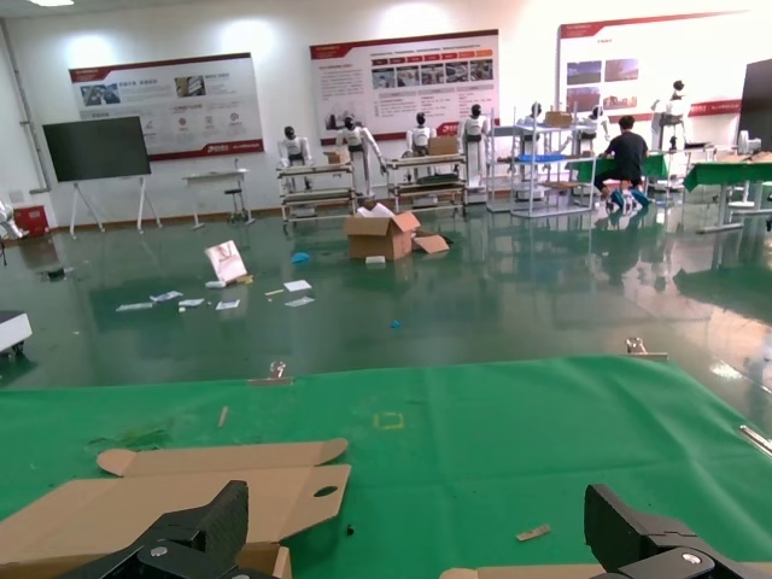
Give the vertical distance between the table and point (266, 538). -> 4.2 centimetres.
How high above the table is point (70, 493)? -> 1.6 centimetres.
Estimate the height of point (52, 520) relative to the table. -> 2.9 centimetres.
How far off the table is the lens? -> 34.1 centimetres.
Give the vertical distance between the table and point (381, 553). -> 0.0 centimetres.
